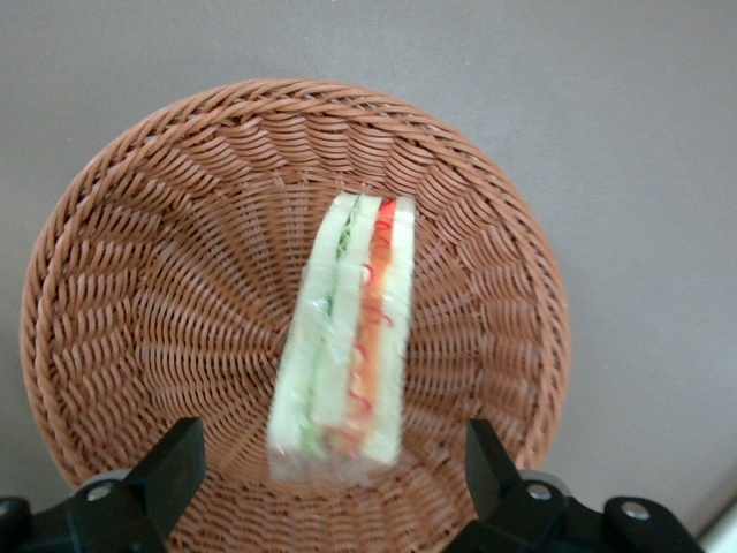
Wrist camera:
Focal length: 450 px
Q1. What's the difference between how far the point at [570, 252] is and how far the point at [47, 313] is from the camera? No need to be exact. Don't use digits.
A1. Five centimetres.

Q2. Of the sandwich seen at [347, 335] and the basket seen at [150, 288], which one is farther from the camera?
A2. The basket.

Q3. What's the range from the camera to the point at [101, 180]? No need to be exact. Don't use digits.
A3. Twenty-two centimetres.

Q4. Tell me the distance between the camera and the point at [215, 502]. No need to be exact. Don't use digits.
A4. Twenty-nine centimetres.

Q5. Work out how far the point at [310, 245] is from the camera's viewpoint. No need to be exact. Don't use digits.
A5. Twenty-seven centimetres.

